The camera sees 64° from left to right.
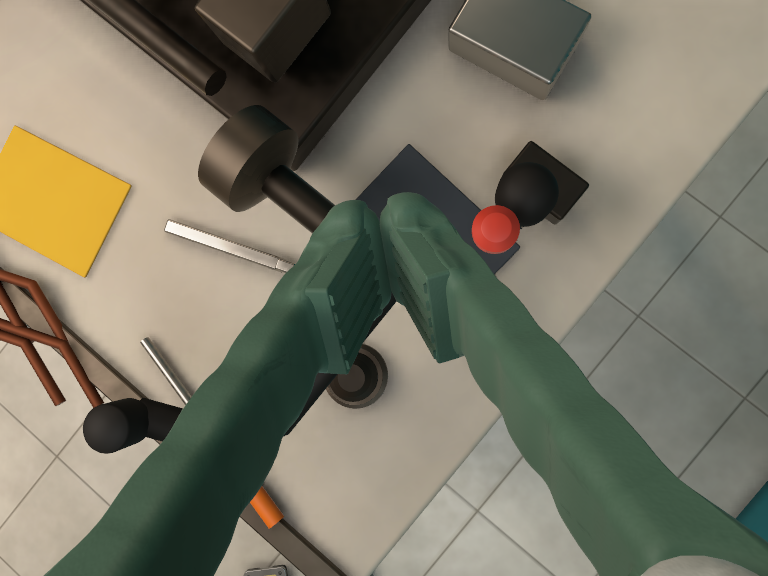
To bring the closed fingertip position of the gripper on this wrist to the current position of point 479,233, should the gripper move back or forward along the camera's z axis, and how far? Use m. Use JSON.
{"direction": "forward", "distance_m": 0.235}

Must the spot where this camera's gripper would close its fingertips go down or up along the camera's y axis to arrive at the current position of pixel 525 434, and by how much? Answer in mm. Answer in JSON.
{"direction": "down", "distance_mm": 39}

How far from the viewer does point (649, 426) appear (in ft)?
4.658

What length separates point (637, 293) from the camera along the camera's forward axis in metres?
1.437

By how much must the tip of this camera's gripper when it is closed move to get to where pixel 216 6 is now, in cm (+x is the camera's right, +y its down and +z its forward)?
(-16.3, -26.0, 41.3)

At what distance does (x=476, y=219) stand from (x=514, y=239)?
0.095ft

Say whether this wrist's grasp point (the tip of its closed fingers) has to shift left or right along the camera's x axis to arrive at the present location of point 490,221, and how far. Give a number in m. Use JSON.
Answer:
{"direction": "right", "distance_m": 0.071}

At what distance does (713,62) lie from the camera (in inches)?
27.13

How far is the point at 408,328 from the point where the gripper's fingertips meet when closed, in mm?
541

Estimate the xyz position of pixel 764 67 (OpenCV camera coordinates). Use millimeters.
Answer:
(426, -247, 683)

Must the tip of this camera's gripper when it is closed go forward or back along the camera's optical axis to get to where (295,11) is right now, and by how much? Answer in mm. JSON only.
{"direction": "forward", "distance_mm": 418}

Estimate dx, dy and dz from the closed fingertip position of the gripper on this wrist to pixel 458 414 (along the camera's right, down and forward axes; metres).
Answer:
(0.085, 0.158, 0.526)

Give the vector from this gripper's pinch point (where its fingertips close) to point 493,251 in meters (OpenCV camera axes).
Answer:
(0.074, -0.013, 0.237)

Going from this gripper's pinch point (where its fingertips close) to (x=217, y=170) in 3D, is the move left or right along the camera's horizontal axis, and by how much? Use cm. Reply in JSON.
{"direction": "left", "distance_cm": 15.6}

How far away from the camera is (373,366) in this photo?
0.692 metres

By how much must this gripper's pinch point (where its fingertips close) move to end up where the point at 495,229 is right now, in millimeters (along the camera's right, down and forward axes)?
(74, -27, 230)

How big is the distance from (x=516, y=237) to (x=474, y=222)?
0.098 feet

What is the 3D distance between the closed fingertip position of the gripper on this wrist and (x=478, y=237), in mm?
246

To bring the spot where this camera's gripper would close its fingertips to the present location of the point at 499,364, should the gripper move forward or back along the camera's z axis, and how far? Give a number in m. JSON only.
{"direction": "back", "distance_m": 0.062}

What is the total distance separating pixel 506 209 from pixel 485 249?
30 mm
